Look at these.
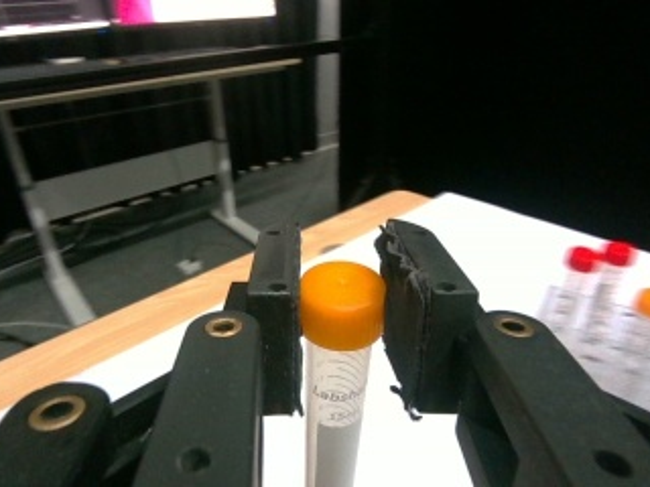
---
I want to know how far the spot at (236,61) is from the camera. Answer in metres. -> Approx. 1.23 m.
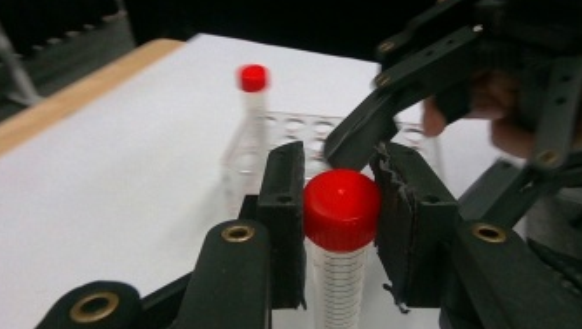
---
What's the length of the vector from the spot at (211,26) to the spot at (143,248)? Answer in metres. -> Approx. 1.20 m.
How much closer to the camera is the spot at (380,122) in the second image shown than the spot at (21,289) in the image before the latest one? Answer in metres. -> 1.42 m.
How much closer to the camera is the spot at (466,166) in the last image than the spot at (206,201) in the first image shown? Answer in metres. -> 1.87 m.
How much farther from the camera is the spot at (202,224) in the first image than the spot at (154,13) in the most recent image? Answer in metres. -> 0.61 m.
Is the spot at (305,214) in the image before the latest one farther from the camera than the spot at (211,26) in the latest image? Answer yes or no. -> Yes.
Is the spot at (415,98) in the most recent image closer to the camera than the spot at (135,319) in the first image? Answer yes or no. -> Yes.
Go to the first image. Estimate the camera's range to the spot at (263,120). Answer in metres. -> Approx. 2.47 m.
